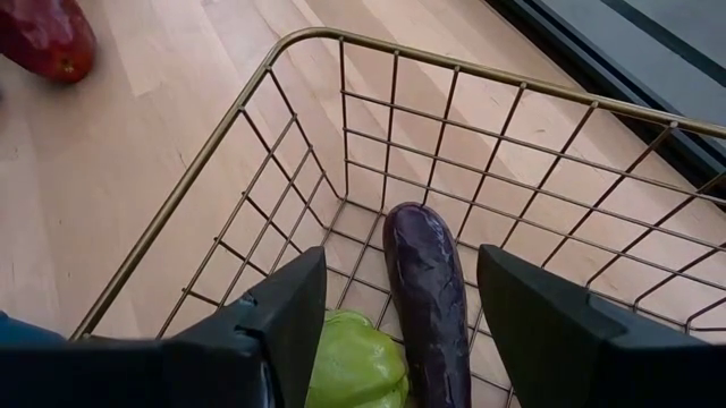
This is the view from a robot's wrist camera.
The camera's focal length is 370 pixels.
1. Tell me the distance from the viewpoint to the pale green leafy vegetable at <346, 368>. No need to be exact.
17 centimeters
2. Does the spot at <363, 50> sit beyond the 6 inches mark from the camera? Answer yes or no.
Yes
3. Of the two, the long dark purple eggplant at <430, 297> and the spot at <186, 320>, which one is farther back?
The spot at <186, 320>
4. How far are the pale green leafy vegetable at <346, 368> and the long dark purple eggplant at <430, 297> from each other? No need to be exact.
5 centimeters
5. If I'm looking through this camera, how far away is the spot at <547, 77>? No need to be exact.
30 centimeters
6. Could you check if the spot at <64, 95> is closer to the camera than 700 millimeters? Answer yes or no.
Yes
